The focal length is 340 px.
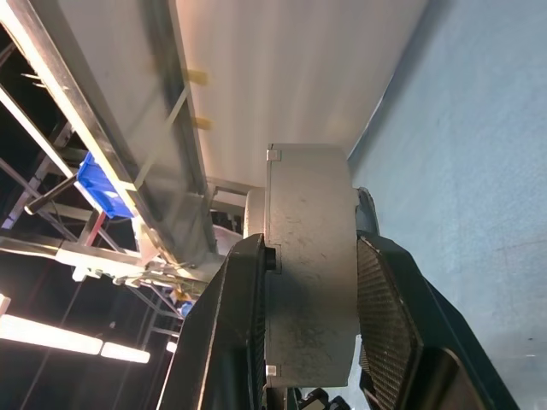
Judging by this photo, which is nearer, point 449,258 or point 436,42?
point 449,258

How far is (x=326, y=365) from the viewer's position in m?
0.095

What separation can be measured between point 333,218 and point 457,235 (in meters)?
0.245

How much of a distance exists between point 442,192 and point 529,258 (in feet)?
0.474

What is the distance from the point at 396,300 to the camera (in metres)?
0.067

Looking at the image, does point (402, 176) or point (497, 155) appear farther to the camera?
point (402, 176)

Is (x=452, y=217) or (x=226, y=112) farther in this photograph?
(x=226, y=112)

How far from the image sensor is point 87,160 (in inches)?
27.95

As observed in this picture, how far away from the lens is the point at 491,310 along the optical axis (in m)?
0.225

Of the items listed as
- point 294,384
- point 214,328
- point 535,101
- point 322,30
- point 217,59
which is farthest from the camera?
point 217,59

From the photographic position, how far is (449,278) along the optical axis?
0.288 metres

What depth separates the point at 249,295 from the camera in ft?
0.225

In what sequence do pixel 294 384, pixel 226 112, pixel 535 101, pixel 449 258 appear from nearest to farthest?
pixel 294 384, pixel 535 101, pixel 449 258, pixel 226 112

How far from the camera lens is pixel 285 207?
96 mm

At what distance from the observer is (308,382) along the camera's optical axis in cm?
9.6

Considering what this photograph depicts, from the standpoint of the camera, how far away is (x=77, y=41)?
39.9cm

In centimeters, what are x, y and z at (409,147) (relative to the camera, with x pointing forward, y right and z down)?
(46.7, 19.4, -8.0)

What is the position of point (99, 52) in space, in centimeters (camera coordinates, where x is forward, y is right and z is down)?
(45.1, -22.9, -20.5)

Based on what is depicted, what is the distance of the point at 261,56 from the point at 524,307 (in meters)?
0.654

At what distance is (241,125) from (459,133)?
0.642 m

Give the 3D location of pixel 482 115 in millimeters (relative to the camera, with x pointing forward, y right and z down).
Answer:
(295, 187, -78)
